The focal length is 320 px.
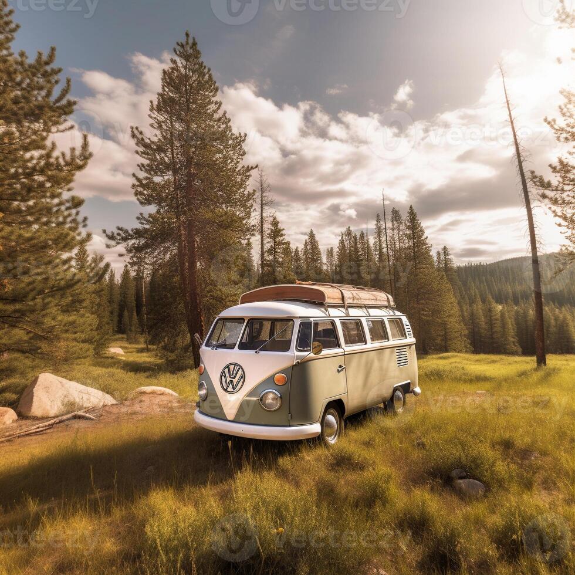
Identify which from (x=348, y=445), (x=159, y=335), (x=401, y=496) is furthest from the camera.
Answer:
(x=159, y=335)

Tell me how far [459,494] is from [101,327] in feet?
121

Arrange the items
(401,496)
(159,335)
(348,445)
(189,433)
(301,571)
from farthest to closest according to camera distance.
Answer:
(159,335) → (189,433) → (348,445) → (401,496) → (301,571)

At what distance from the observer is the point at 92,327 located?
23.4 metres

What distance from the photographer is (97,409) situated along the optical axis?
10172 millimetres

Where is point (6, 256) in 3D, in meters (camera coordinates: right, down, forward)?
(-8.63, -0.94, 9.88)

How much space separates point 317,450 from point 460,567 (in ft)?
8.94

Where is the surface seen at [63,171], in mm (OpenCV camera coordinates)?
(-7314, -3806, 10531)

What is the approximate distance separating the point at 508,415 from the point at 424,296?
108 feet

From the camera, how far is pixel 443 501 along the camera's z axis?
425 centimetres

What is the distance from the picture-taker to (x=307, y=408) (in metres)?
5.20

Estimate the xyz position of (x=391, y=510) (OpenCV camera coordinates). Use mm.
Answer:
(1279, 2741, 3957)

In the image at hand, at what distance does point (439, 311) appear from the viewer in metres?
38.1

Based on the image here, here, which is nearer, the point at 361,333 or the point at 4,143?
the point at 361,333

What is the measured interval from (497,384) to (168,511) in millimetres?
14255

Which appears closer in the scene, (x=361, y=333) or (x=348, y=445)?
(x=348, y=445)

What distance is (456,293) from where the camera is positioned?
208ft

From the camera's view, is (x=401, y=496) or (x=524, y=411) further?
(x=524, y=411)

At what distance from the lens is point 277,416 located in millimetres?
5027

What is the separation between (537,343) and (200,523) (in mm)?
20624

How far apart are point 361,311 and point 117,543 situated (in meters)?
5.86

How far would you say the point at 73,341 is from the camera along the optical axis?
13.3 meters

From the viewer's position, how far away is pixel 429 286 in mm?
38062
